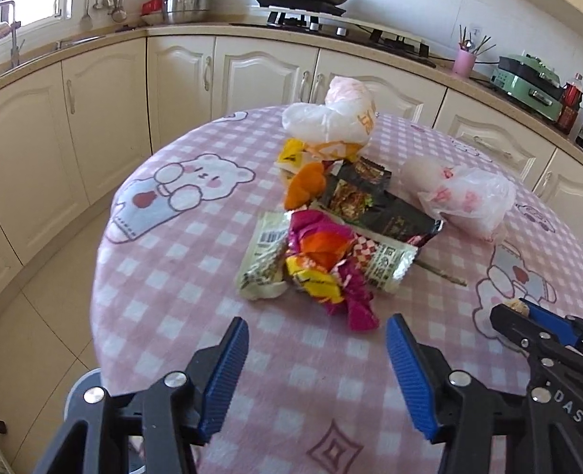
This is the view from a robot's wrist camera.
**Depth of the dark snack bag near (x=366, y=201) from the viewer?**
Approx. 21.1 cm.

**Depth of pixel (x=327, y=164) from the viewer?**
Approx. 22.1 cm.

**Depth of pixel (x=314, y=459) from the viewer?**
Approx. 10.0 cm.

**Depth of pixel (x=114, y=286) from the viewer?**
Approx. 15.2 cm.

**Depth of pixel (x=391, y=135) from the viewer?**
Approx. 37.9 cm.

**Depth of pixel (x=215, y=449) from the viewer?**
Approx. 9.9 cm.

